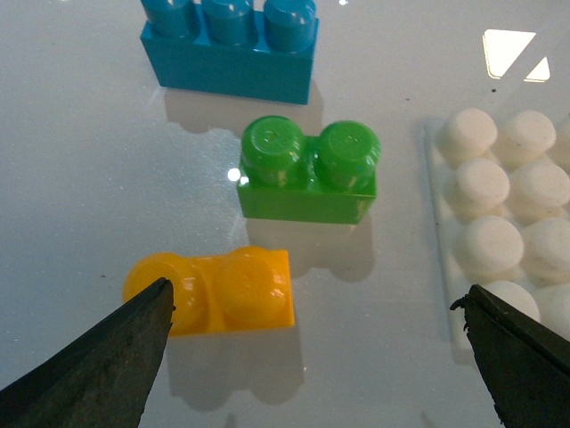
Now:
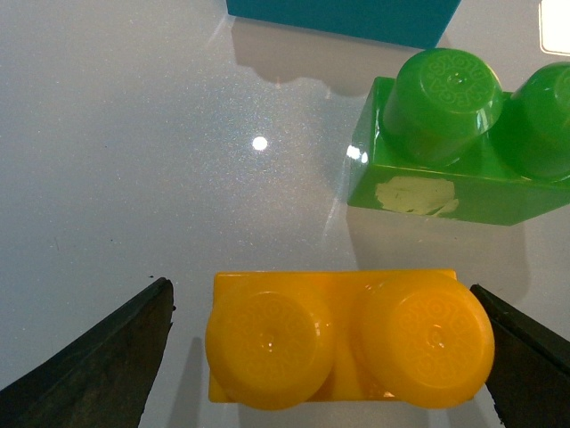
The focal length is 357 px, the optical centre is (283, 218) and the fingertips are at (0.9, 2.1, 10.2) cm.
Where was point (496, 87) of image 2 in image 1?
[298, 137]
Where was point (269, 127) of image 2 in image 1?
[193, 163]
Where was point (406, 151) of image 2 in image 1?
[258, 177]
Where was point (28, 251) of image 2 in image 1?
out of view
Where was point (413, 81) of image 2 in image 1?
[248, 137]
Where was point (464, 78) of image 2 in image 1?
[276, 134]
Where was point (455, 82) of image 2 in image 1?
[270, 136]
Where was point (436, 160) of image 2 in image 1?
[274, 183]
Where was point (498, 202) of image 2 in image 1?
[332, 208]
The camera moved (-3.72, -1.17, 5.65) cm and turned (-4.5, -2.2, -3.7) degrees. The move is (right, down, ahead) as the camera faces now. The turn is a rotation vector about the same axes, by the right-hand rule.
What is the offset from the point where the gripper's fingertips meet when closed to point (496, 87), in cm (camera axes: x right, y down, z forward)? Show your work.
Same point in image 1: (298, 137)
Lens distortion: small
With the camera's turn undone = (298, 137) rotated by (4.5, 2.2, 3.7) degrees = (318, 108)
Shift in x = 318 - 496 = -178 px
Pixels from centre = 318 - 283 = 35 px
Depth = (focal length × move right - pixels from centre × move ahead) / shift = (357 × (-3.72) - 35 × 5.65) / (-178) = (-1328.04 - 197.75) / (-178) = -1525.79 / (-178) = 8.6 cm
Right of the camera = (x - centre x) × depth / focal length = (496 - 283) × 8.6 / 357 = 5.1 cm
Down from the camera = (y - centre y) × depth / focal length = (87 - 218) × 8.6 / 357 = -3.2 cm
Offset = (right, down, depth) - fingertips = (5.1, -3.2, 8.6) - (0.9, 2.1, 10.2) = (4.2, -5.3, -1.6) cm
Between the fingers? no
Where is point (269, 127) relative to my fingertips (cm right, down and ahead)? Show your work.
Same point in image 1: (193, 163)
Lens distortion: small
With the camera's turn undone = (193, 163) rotated by (4.5, 2.2, 3.7) degrees = (211, 129)
Shift in x = 211 - 269 = -58 px
Pixels from centre = 211 - 283 = -72 px
Depth = (focal length × move right - pixels from centre × move ahead) / shift = (357 × (-3.72) - (-72) × 5.65) / (-58) = (-1328.04 - (-406.8)) / (-58) = -921.24 / (-58) = 15.9 cm
Right of the camera = (x - centre x) × depth / focal length = (269 - 283) × 15.9 / 357 = -0.6 cm
Down from the camera = (y - centre y) × depth / focal length = (127 - 218) × 15.9 / 357 = -4.1 cm
Offset = (right, down, depth) - fingertips = (-0.6, -4.1, 15.9) - (0.9, 2.1, 10.2) = (-1.5, -6.2, 5.7) cm
Between the fingers? no
